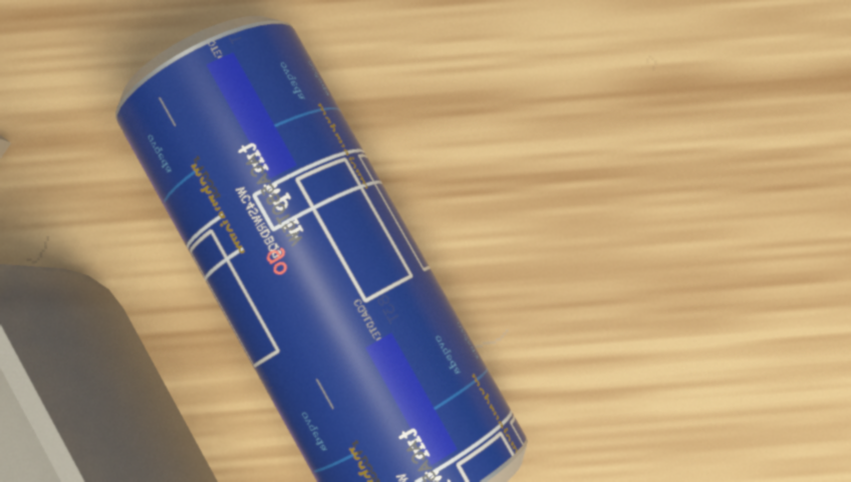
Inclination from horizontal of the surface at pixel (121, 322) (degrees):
90
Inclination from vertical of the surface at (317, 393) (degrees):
62
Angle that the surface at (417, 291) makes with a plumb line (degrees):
38
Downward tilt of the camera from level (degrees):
87
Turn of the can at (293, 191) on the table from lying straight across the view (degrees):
60
